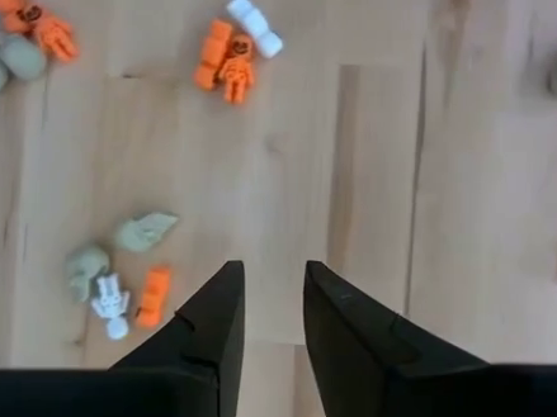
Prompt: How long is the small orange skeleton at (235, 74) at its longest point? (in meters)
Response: 0.035

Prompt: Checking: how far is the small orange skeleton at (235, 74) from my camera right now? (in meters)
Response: 0.220

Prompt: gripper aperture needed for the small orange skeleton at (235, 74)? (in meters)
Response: 0.017

